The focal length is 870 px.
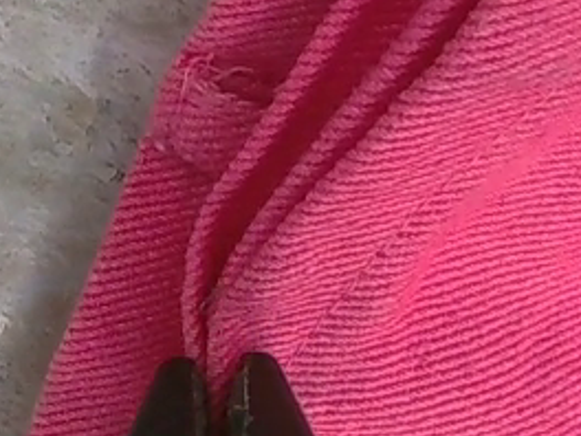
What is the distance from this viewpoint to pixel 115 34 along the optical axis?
0.321 feet

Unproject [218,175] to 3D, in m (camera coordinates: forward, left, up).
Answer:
(0.101, 0.008, 0.005)

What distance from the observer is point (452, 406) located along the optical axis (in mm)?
122

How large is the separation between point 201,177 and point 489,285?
0.042 meters

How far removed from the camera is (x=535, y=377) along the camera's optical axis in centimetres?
12.7

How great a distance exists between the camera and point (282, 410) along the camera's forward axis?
0.265 feet

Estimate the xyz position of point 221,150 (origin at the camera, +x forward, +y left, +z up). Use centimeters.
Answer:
(10.0, 0.8, 0.8)

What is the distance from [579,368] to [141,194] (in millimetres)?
70

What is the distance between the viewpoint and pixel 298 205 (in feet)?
0.321

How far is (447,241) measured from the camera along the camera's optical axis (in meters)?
0.110

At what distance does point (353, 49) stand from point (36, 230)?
0.045m

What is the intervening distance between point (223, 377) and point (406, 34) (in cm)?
4.3

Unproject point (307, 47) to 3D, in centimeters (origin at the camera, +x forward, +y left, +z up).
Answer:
(9.6, -0.2, 1.9)

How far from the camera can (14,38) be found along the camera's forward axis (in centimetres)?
9.3

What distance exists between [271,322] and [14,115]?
3.8 centimetres

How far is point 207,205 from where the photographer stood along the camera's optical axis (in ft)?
0.325

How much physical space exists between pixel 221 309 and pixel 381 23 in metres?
0.037

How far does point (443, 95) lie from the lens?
0.096 meters
